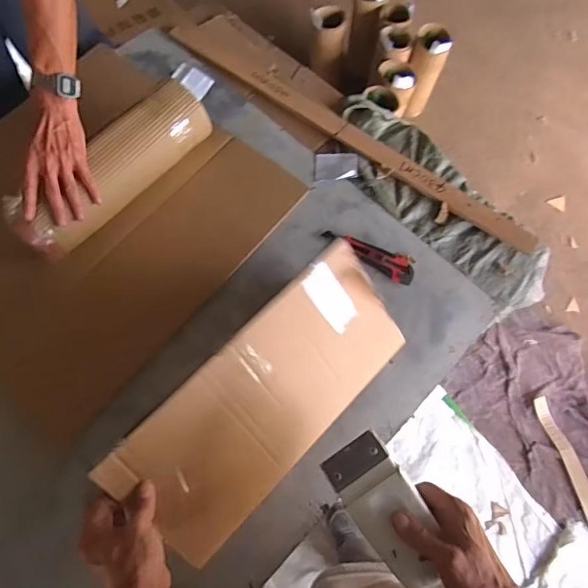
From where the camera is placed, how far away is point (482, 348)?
150.3cm

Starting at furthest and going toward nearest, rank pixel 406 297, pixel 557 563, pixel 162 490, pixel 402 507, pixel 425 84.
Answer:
pixel 425 84 > pixel 557 563 > pixel 406 297 > pixel 162 490 > pixel 402 507

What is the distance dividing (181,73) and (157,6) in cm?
162.1

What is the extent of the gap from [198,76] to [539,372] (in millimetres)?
1318

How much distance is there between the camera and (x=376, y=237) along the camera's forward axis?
83.3 cm

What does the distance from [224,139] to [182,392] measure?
1.753ft

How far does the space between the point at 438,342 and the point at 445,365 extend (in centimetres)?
4.1

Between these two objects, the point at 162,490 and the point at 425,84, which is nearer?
the point at 162,490

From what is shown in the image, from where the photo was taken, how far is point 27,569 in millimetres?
644

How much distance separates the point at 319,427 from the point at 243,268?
0.300 m

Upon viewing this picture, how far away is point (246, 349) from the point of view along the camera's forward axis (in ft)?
1.830

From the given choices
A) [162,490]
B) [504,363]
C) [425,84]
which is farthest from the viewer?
[425,84]

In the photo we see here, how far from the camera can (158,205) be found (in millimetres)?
810

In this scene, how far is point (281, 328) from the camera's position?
580 millimetres

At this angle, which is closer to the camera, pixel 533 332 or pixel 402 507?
pixel 402 507

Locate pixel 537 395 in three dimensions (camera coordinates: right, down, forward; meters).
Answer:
(0.755, 0.313, 1.441)

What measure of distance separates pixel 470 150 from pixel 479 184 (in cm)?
13.2

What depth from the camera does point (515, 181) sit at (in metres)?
1.752

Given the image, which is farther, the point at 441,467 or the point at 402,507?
the point at 441,467

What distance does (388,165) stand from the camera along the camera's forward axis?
87.0 cm

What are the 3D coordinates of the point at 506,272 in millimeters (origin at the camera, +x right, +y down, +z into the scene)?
(368, -37, 805)

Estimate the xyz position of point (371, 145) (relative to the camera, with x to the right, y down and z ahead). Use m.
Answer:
(0.147, -0.281, 0.883)

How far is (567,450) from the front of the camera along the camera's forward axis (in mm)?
1330
